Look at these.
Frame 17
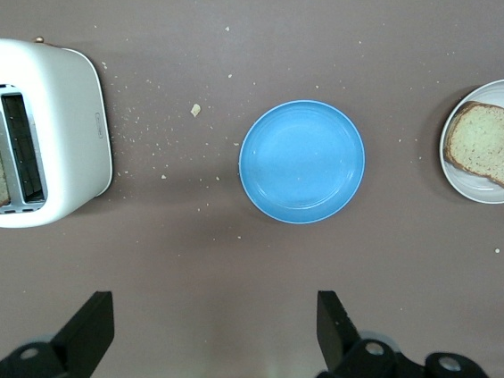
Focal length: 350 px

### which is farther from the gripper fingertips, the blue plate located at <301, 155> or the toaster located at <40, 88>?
The blue plate.

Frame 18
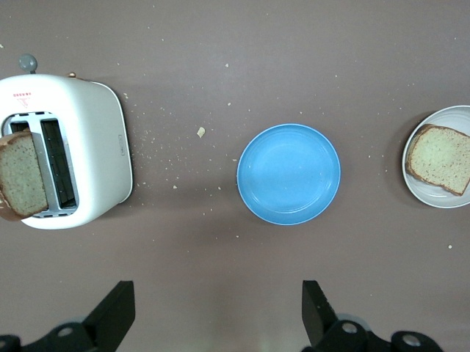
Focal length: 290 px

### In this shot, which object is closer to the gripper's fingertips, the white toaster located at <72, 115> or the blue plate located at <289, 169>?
The white toaster.

